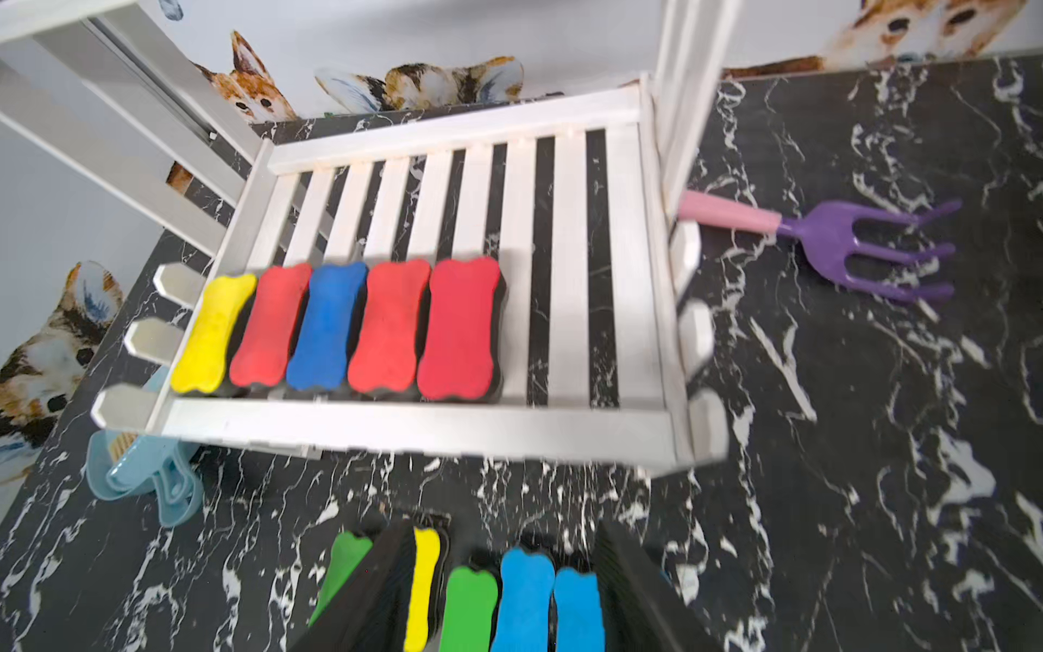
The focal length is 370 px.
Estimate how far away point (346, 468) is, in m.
0.33
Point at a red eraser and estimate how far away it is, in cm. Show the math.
Position in the image: (458, 372)
Endpoints: (457, 399), (463, 262)
Span in pixels = √((463 − 457)² + (399 − 262)²) = 137 px
Physical span ≈ 7.0 cm
Depth = focal length × physical span / span in pixels = 370 × 7.0 / 137 = 18.9 cm
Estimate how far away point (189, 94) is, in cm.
24.1
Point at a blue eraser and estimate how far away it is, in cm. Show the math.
Position in the image: (316, 368)
Endpoints: (312, 388), (341, 266)
Span in pixels = √((341 − 312)² + (388 − 266)²) = 125 px
Physical span ≈ 6.8 cm
Depth = focal length × physical span / span in pixels = 370 × 6.8 / 125 = 20.1 cm
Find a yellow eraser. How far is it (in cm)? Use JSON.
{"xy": [230, 290], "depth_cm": 23.0}
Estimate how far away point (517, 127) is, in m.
0.24
